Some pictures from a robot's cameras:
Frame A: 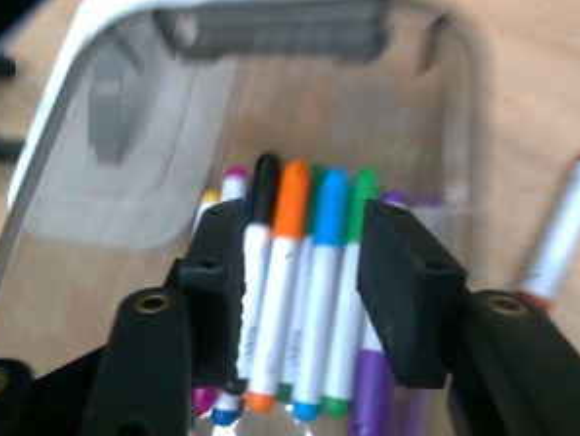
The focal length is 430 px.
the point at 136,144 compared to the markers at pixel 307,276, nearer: the markers at pixel 307,276
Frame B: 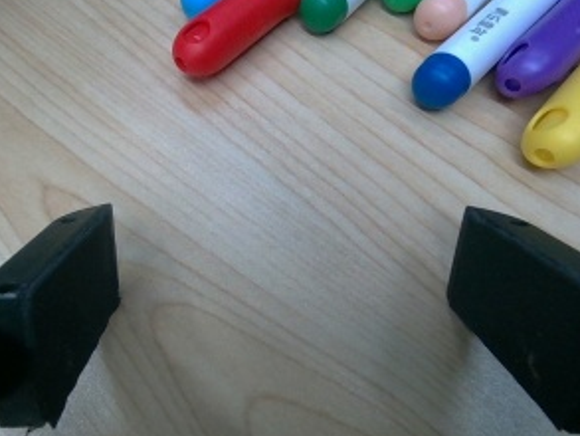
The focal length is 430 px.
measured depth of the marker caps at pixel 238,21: 12 centimetres
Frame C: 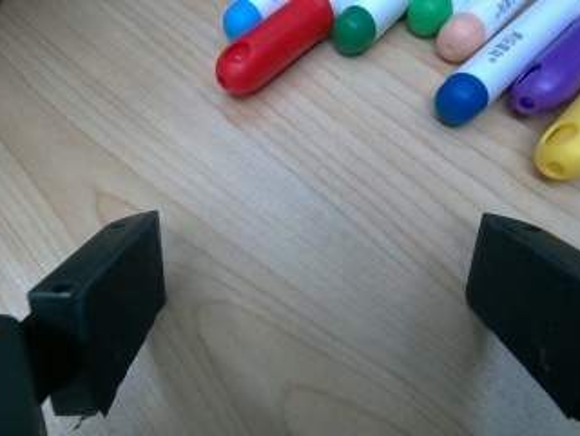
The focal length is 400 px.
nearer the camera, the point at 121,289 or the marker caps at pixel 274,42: the point at 121,289
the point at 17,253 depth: 10 centimetres
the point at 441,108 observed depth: 12 centimetres
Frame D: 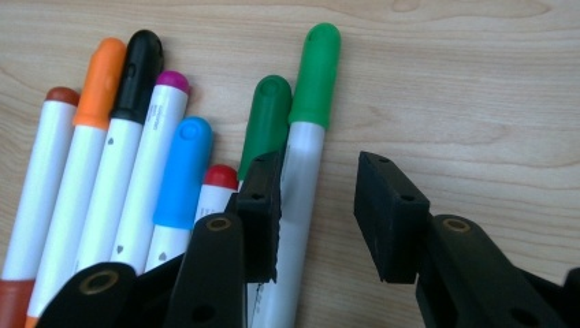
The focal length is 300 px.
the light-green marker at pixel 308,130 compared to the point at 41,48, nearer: the light-green marker at pixel 308,130
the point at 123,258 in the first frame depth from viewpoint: 29 centimetres
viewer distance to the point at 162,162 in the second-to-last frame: 12 centimetres
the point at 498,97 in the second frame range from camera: 14 centimetres
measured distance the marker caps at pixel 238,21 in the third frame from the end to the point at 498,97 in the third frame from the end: 8 centimetres
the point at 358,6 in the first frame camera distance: 16 centimetres
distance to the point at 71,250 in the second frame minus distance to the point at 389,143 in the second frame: -6 centimetres
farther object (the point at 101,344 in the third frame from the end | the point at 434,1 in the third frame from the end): the point at 434,1 in the third frame from the end
